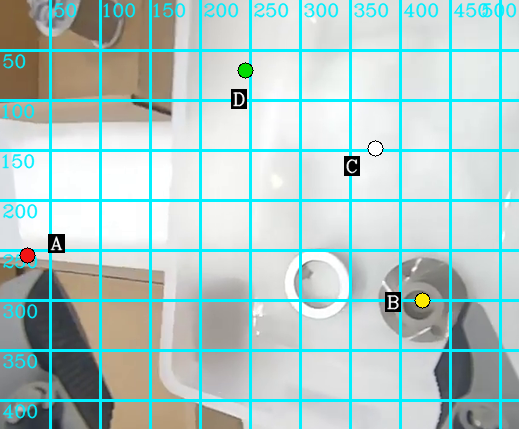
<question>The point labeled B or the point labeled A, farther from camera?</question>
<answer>the point labeled A</answer>
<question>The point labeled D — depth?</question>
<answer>32.2 centimeters</answer>
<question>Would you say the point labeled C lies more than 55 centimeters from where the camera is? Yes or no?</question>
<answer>no</answer>
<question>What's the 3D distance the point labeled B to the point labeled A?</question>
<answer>41.0 centimeters</answer>
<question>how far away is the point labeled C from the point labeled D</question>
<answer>11.3 centimeters</answer>
